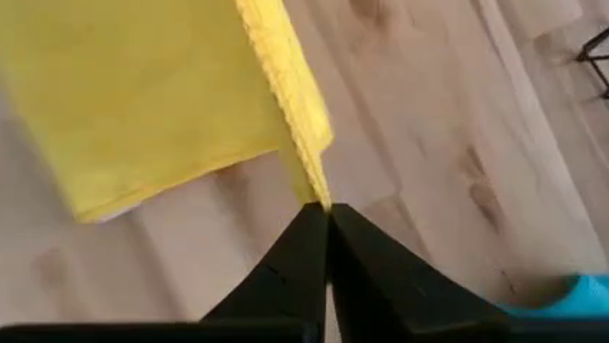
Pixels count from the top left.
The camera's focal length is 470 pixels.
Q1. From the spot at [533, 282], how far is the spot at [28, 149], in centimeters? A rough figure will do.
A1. A string stretched from the spot at [533, 282] to the spot at [28, 149] would measure 28 centimeters.

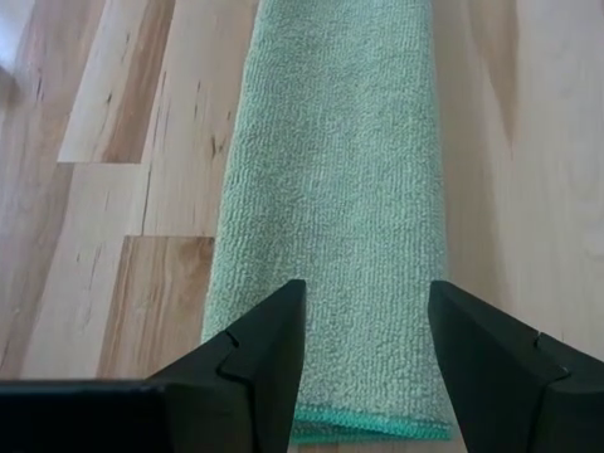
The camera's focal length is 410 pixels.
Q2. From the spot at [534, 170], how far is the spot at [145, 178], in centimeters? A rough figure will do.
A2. A string stretched from the spot at [534, 170] to the spot at [145, 178] would measure 20 centimeters.

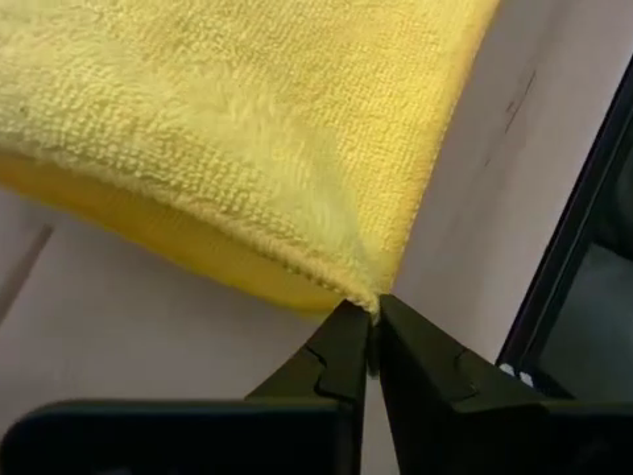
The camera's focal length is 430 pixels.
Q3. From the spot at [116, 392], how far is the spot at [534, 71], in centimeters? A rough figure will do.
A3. A string stretched from the spot at [116, 392] to the spot at [534, 71] would measure 22 centimeters.

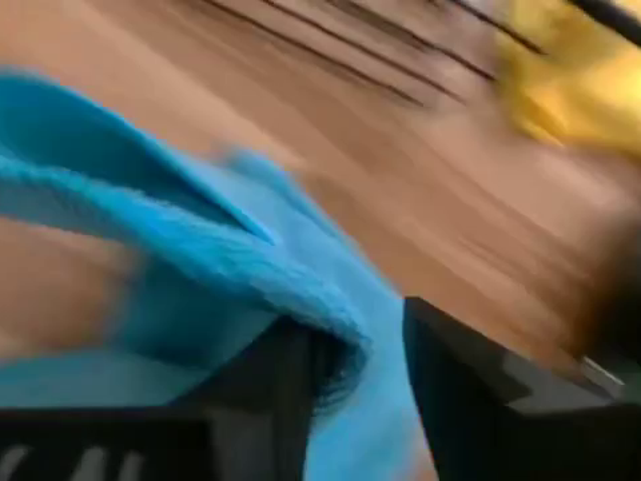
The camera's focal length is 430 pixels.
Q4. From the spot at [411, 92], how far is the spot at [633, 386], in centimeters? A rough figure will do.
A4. A string stretched from the spot at [411, 92] to the spot at [633, 386] would measure 20 centimeters.

